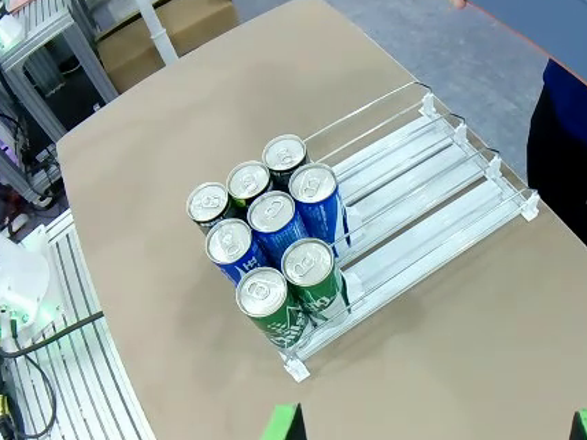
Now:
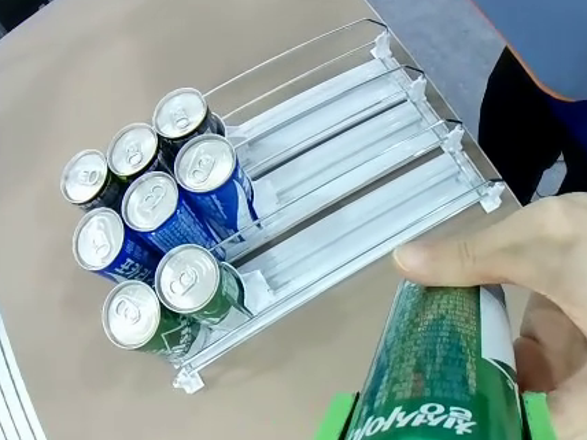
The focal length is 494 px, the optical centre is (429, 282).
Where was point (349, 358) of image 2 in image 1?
[430, 341]
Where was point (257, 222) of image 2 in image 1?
[348, 237]
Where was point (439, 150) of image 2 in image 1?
[483, 178]
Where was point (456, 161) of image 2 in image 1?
[498, 184]
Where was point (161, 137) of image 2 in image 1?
[271, 170]
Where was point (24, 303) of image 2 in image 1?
[137, 324]
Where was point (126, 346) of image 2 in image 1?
[258, 315]
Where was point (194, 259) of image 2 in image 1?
[312, 249]
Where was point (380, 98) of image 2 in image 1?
[431, 143]
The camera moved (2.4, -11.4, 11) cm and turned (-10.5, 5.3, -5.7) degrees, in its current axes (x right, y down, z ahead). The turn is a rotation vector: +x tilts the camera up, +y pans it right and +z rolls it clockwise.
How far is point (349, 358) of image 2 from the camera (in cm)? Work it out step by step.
Same point in image 1: (430, 341)
Lens distortion: small
Without the rotation = (430, 341) rotated by (10.5, -5.3, 5.7) degrees = (383, 248)
Disparity in y = 248 − 358 = -110 px
Pixels from centre = 248 − 282 = -34 px
Depth = (focal length × move down − pixels from centre × move ahead) / disparity = (494 × (-11.4) − (-34) × 11) / (-110) = (-5631.6 − (-374)) / (-110) = -5257.6 / (-110) = 47.8 cm
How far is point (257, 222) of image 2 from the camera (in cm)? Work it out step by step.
Same point in image 1: (348, 237)
Lens distortion: too large to triangulate
Depth by eye ≈ 46.5 cm
